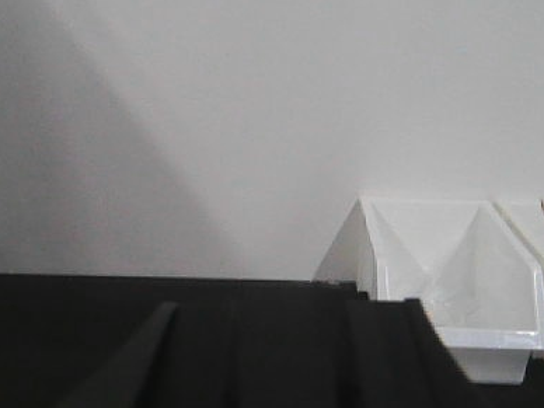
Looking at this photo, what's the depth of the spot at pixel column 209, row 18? Roughly 30 inches.
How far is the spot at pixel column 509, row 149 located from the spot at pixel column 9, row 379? Roughly 23 inches.
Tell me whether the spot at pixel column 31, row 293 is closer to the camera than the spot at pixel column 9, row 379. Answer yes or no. No.
